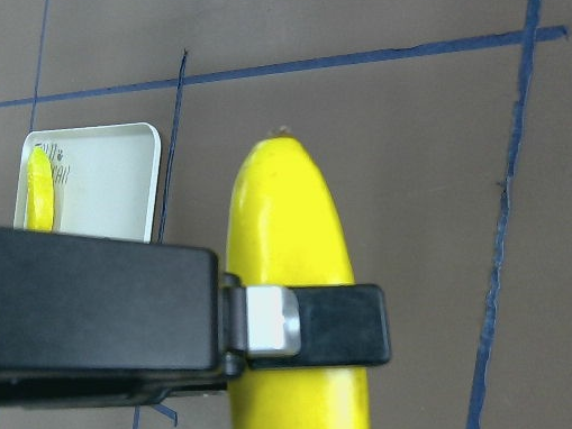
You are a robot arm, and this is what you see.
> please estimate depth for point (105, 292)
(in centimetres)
around 10.8 centimetres
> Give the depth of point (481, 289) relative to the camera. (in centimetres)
around 39.6 centimetres
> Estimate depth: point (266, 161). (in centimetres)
around 17.1 centimetres
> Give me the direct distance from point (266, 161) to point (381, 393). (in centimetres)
around 32.6 centimetres
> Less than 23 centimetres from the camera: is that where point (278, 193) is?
yep
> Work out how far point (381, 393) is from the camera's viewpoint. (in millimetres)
around 436 millimetres
